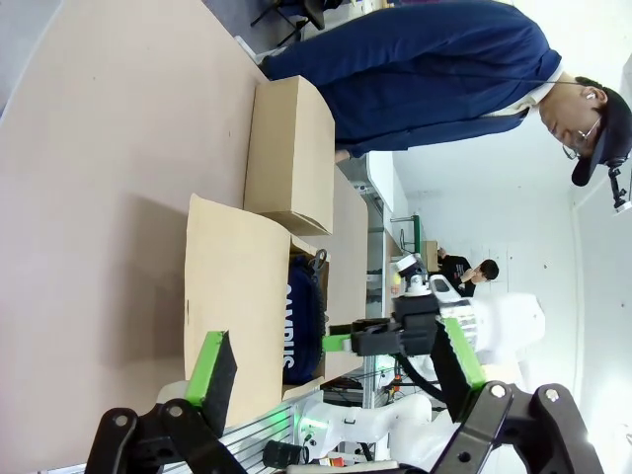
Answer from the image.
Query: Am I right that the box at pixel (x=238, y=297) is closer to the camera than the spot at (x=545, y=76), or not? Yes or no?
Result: Yes.
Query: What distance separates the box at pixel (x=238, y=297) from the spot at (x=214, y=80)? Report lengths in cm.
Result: 32.3 centimetres.
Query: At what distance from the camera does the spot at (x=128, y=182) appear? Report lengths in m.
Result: 0.345 metres.
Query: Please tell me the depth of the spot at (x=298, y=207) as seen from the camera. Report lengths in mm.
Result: 535 millimetres.
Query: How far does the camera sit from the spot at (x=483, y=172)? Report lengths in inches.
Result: 134.8 inches.
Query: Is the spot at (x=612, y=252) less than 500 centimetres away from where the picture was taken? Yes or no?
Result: Yes.
